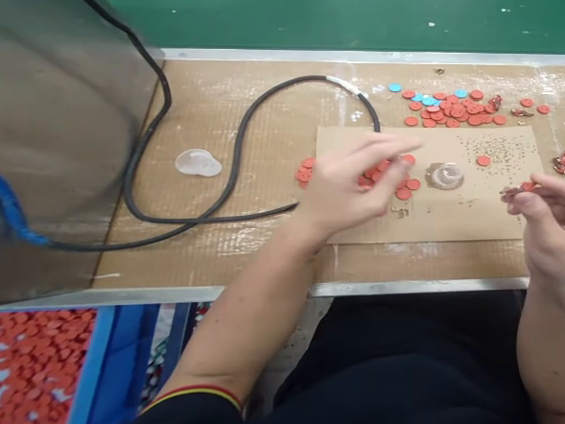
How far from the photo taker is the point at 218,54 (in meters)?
0.442

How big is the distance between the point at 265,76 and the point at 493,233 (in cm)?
40.5

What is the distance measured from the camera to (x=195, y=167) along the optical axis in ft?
1.279

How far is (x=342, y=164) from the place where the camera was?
21.8cm

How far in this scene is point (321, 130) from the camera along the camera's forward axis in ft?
1.246

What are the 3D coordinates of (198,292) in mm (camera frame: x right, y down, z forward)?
(-78, 109, 392)

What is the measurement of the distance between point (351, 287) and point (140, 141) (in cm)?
34.8

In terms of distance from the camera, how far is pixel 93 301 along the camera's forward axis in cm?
42.4

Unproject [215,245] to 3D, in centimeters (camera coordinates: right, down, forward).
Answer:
(-6.7, 4.7, 39.6)

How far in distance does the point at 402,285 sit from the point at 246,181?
24.5cm

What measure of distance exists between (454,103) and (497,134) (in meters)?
0.081

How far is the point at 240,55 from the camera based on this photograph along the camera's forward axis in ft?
1.417

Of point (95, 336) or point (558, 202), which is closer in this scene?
point (558, 202)

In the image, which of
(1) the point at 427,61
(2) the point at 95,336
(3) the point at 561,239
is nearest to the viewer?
(3) the point at 561,239

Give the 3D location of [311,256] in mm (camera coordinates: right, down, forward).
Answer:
(28, 53, 291)

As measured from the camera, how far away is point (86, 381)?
53.1 cm

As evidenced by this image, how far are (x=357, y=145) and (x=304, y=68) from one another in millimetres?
274

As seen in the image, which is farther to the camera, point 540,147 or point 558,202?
point 540,147

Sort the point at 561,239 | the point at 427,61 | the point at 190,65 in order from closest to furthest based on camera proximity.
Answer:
the point at 561,239 → the point at 427,61 → the point at 190,65

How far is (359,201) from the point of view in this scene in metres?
0.235

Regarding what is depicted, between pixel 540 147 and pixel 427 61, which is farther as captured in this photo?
pixel 427 61

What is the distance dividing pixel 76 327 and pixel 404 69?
2.442ft

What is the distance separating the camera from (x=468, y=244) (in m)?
0.310
